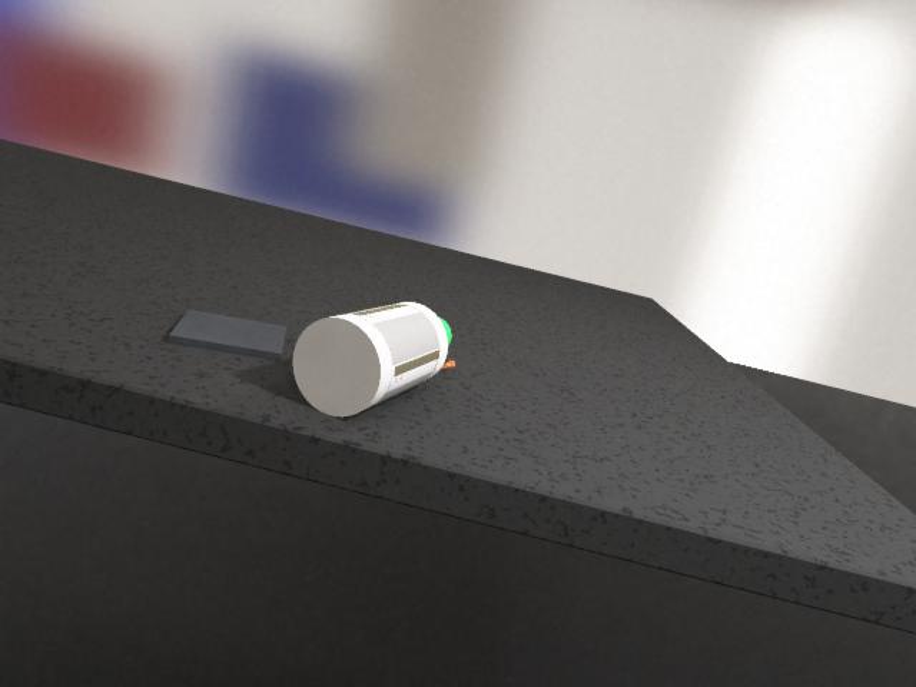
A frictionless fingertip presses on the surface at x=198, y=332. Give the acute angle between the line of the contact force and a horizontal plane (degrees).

89 deg.

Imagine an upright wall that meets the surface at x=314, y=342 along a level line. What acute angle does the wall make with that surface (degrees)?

0 deg.

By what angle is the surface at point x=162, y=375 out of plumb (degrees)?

90 deg.

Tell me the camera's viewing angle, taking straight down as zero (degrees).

77 deg.

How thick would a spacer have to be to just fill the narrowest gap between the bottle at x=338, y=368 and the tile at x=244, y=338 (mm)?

49 millimeters.

